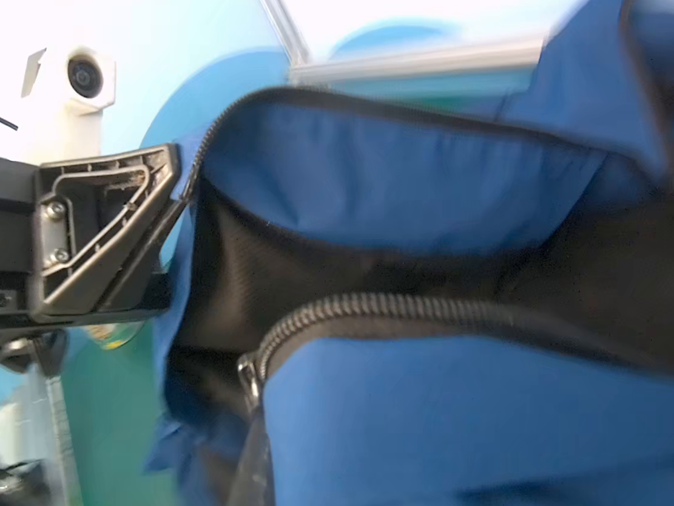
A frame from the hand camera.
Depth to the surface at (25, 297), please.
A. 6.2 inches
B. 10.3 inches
A

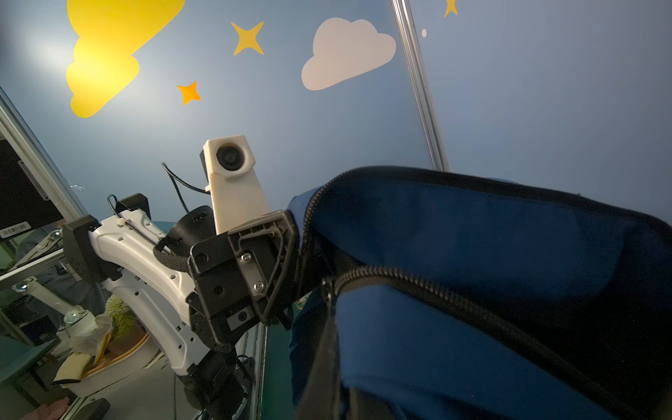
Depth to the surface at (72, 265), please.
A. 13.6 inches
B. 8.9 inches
A

